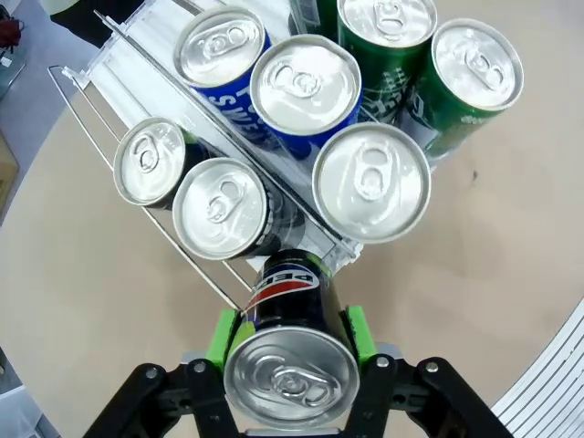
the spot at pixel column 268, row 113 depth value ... 0.15 meters
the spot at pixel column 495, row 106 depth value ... 0.13 meters
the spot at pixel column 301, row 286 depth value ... 0.14 meters
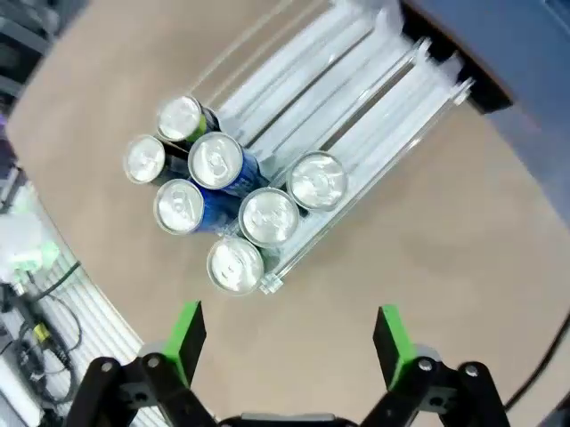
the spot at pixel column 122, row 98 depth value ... 0.45 meters
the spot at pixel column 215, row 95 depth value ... 0.43 meters
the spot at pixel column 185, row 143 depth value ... 0.31 meters
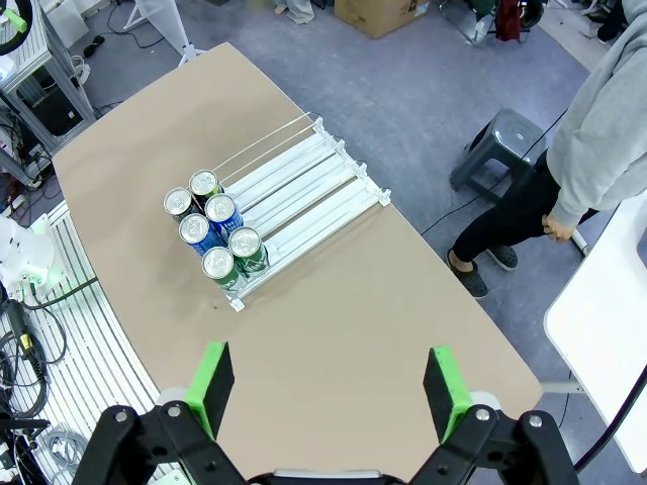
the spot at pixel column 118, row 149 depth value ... 0.78 meters
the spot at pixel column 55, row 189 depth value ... 1.66 meters
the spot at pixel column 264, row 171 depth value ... 0.75 meters
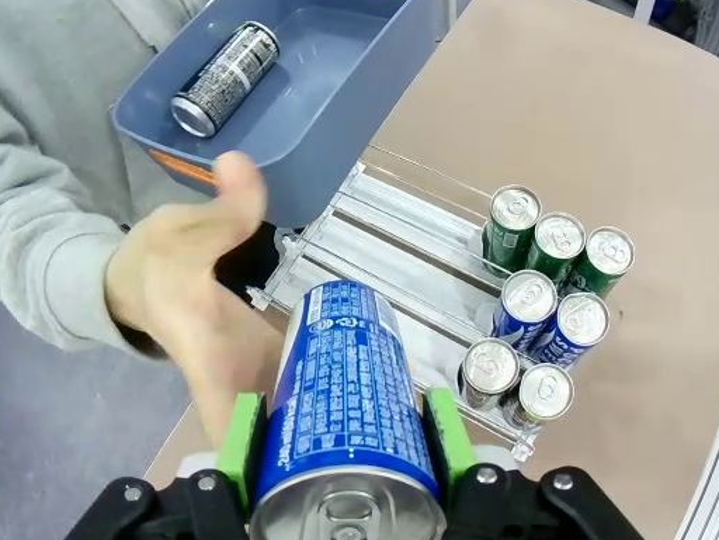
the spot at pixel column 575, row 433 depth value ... 0.52 meters
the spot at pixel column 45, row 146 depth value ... 0.44 meters
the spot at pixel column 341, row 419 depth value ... 0.12 meters
